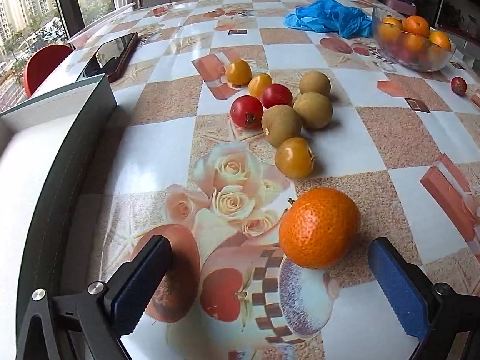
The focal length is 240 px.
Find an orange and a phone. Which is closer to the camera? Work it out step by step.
Orange: at (319, 227), depth ≈ 8.8 cm
Phone: at (112, 57), depth ≈ 25.1 cm
Compare the depths: 8.8 < 25.1
Answer: orange
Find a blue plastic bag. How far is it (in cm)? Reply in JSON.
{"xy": [325, 15], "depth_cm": 27.9}
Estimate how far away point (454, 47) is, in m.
0.214
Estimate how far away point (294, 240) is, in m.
0.093
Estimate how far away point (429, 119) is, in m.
0.183
